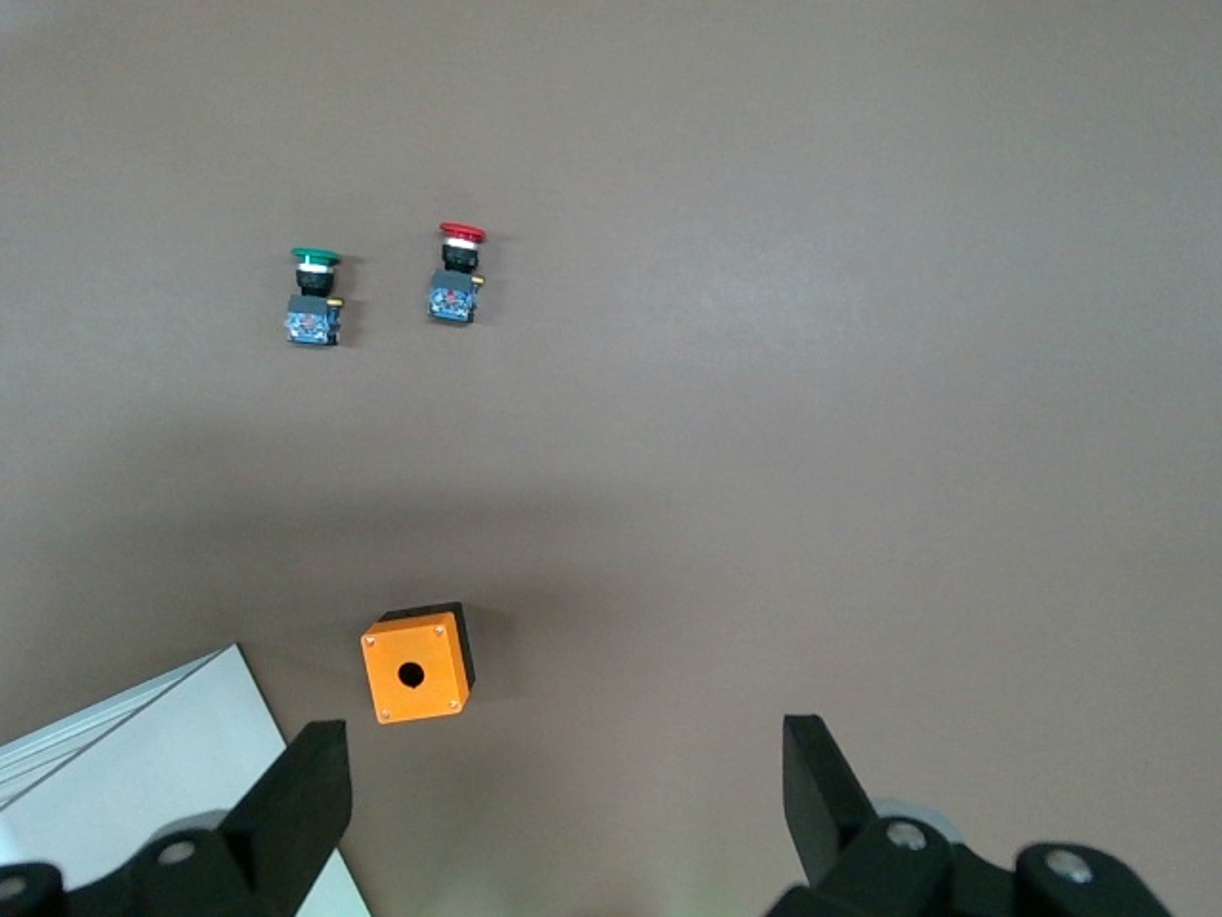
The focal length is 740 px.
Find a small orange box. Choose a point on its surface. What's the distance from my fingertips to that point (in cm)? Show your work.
Where the fingertips would meet: pixel (566, 730), depth ~ 16.4 cm
Small orange box: pixel (417, 650), depth ~ 60.7 cm
Ahead = object depth - fingertip depth = 60.7 - 16.4 = 44.3 cm
Right of the fingertips ~ -15.2 cm
Down from the fingertips ~ 9.6 cm
Total distance = sqrt(ahead**2 + right**2 + down**2) = sqrt(44.3**2 + (-15.2)**2 + 9.6**2) = 47.8 cm
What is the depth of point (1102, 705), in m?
0.67
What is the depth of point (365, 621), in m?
0.67
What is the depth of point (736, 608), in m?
0.66
